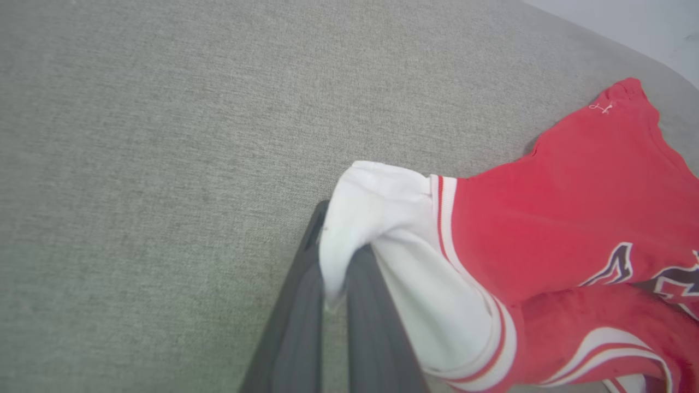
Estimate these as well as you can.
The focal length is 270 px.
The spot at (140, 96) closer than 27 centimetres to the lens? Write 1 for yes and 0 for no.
1
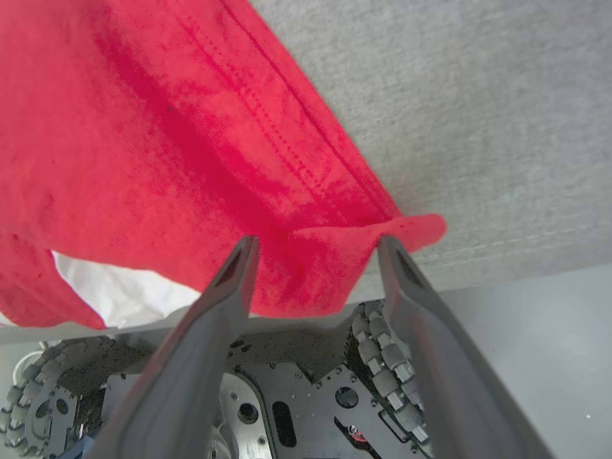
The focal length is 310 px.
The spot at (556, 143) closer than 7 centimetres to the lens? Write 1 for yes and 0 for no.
0
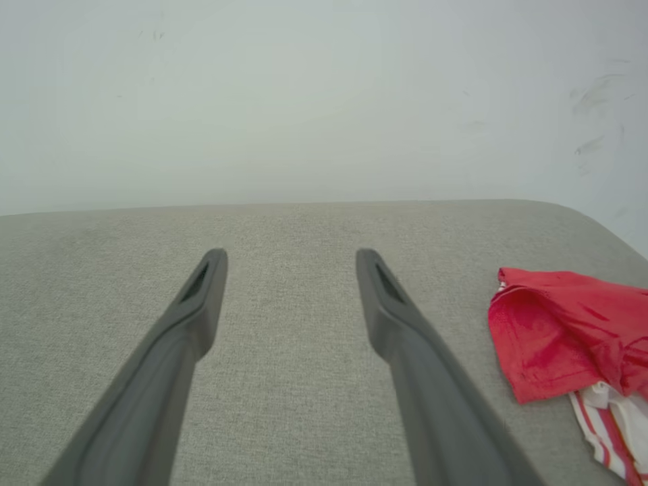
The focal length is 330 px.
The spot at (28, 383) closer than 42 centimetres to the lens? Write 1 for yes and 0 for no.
1
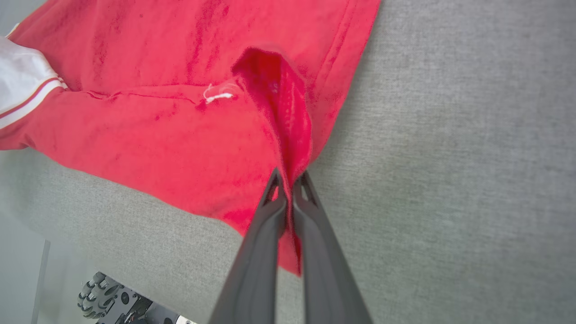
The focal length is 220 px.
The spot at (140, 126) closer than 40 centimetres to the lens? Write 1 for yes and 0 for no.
1
